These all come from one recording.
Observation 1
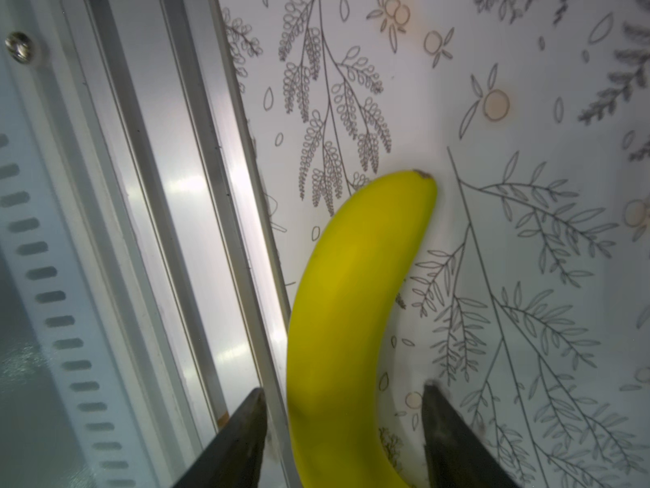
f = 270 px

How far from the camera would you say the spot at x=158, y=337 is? 0.131 m
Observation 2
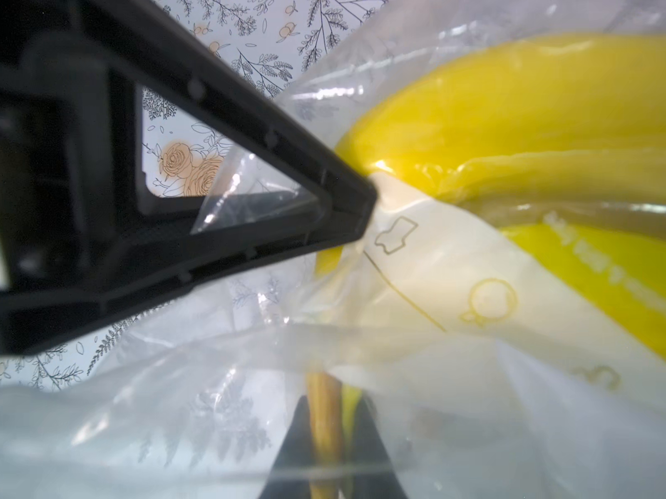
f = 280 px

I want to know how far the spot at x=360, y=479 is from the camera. 0.062 m
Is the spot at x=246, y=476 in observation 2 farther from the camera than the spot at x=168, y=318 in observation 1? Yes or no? yes
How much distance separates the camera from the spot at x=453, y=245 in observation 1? 0.098 m
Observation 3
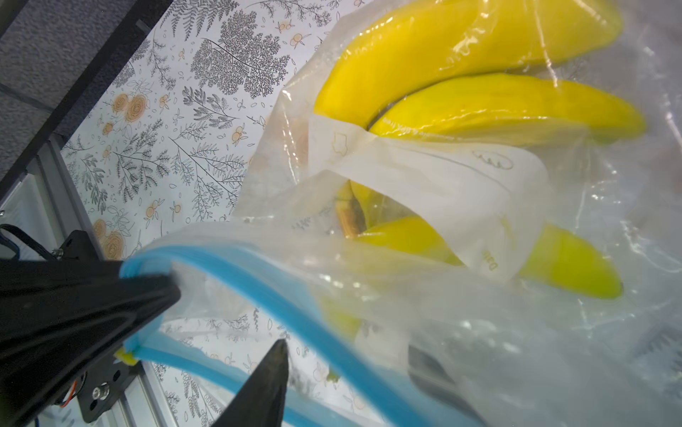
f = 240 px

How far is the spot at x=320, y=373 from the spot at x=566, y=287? 0.160 m
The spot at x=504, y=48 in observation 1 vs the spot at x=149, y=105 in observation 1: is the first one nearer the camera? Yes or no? yes
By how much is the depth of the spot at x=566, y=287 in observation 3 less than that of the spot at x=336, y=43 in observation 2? 0.081 m
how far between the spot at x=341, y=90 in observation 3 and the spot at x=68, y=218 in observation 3 0.417 m
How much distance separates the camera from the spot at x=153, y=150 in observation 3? 0.297 m
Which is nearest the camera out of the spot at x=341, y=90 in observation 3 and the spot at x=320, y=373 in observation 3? the spot at x=341, y=90 in observation 3
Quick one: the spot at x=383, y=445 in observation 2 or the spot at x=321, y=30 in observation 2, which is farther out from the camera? the spot at x=321, y=30 in observation 2
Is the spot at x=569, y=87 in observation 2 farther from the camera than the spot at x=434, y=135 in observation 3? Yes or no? no
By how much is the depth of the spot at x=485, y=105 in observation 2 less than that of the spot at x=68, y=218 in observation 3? 0.243 m
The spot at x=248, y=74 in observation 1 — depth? 0.103 m
